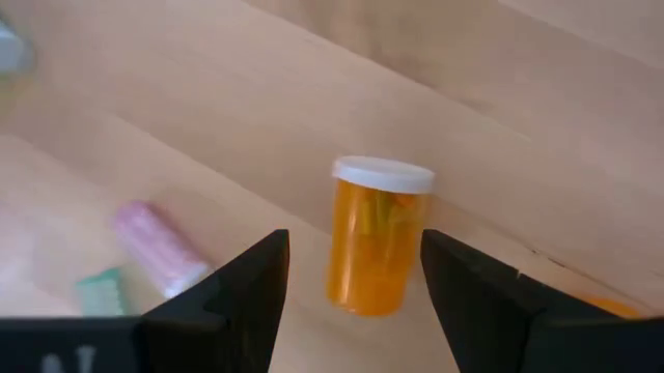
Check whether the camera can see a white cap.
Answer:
Yes.
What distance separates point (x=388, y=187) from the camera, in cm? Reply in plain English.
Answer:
Point (x=388, y=187) is at a depth of 13.9 cm.
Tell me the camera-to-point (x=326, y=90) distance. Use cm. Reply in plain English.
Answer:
The z-distance from the camera to point (x=326, y=90) is 18.1 cm.
